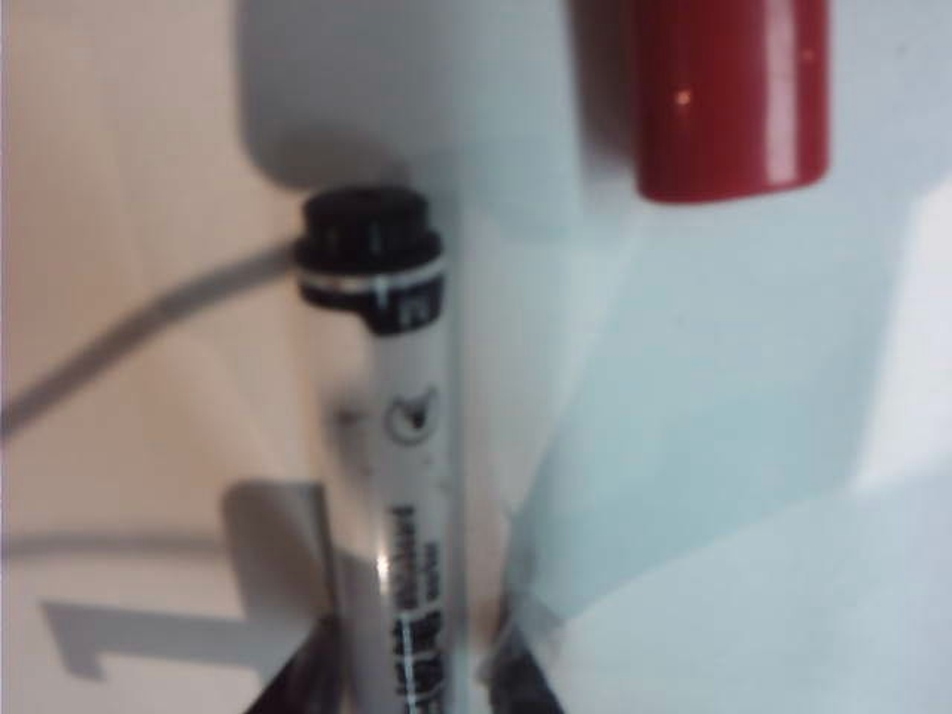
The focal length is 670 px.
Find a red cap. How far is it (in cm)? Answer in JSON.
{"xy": [728, 98], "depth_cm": 5.3}
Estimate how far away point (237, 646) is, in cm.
11.0
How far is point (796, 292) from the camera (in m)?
0.07
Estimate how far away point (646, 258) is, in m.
0.07
